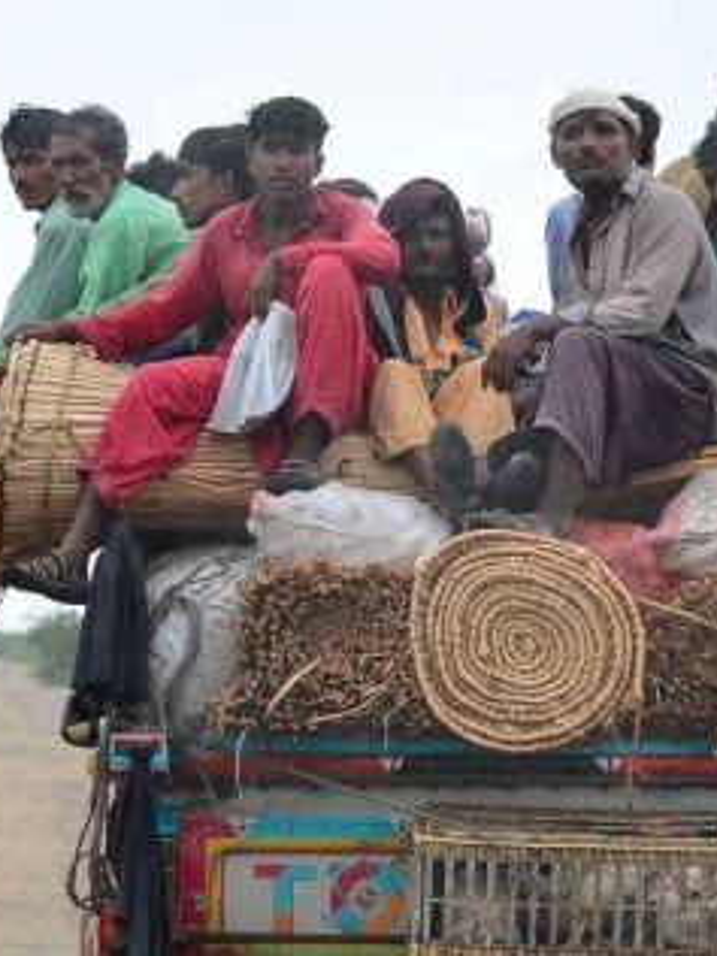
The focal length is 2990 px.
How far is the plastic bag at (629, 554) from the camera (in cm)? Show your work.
Endpoints: (575, 520), (662, 597)
Real size ≈ 21.0 cm
Size in pixels = √((662 − 575)² + (597 − 520)²) = 116 px
Depth = focal length × real size ÷ size in pixels = 2990 × 21.0 ÷ 116 = 541.3 cm
